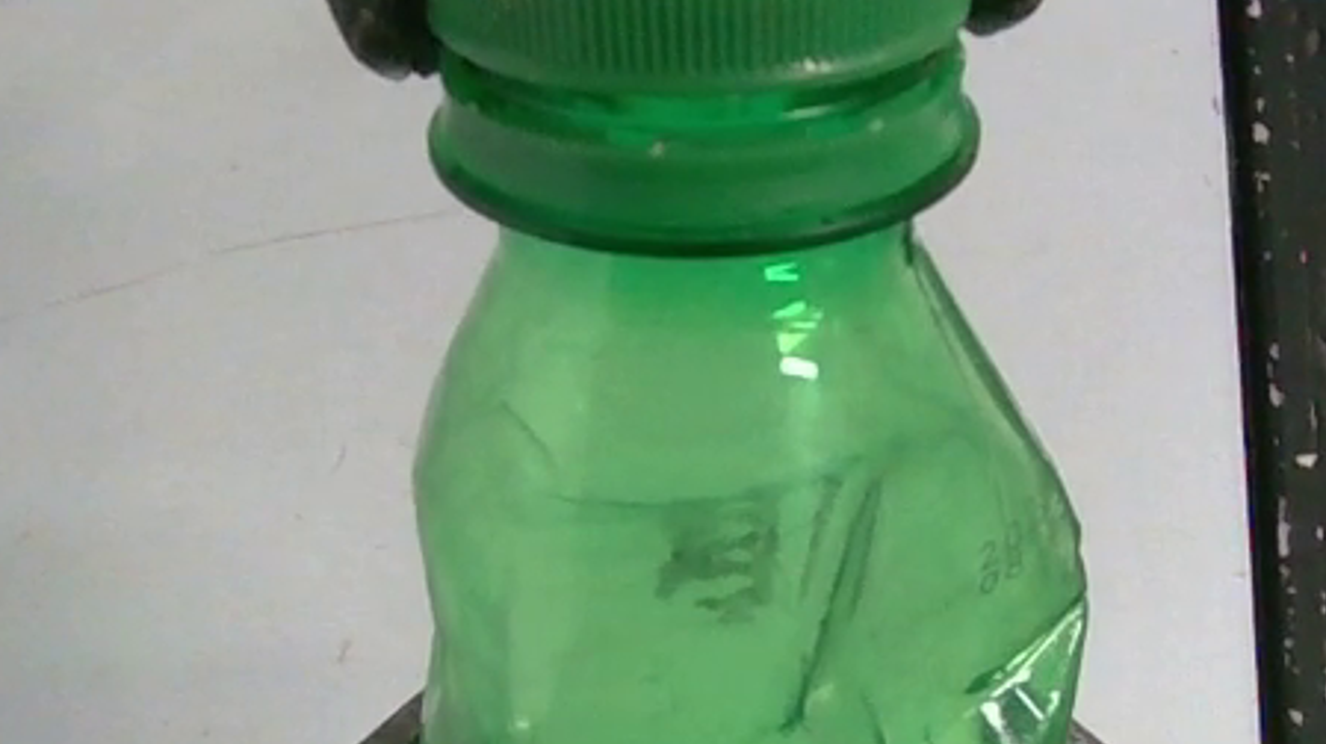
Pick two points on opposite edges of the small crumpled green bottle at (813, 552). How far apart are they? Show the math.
True size ≈ 5.0 cm
Edges: (423, 552), (1076, 552)
Size in pixels = 1076 − 423 = 653 px
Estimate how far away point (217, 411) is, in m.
0.364
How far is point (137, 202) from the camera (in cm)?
37.2
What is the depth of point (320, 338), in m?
0.360
